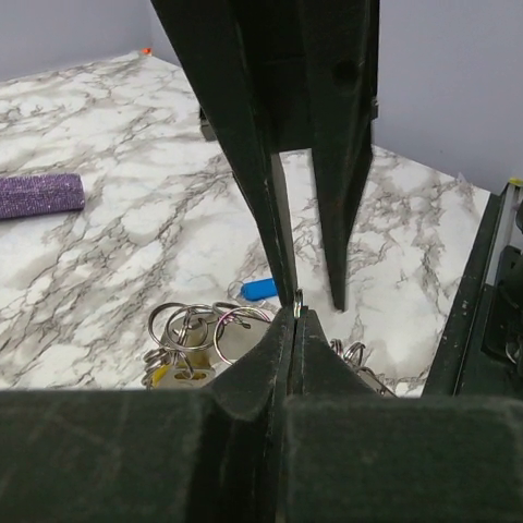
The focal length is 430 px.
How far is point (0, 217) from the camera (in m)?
0.408
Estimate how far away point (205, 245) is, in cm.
45.0
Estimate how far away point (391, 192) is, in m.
0.611
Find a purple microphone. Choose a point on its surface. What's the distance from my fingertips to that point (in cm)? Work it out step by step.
Where the fingertips would meet: at (298, 320), depth ≈ 14.9 cm
Purple microphone: at (20, 196), depth ≈ 40.6 cm
Ahead = object depth − fingertip depth = 40.6 − 14.9 = 25.7 cm
Right of the fingertips ≈ -27.9 cm
Down from the fingertips ≈ -8.6 cm
Distance = √(ahead² + right² + down²) = √(25.7² + (-27.9)² + (-8.6)²) = 38.9 cm
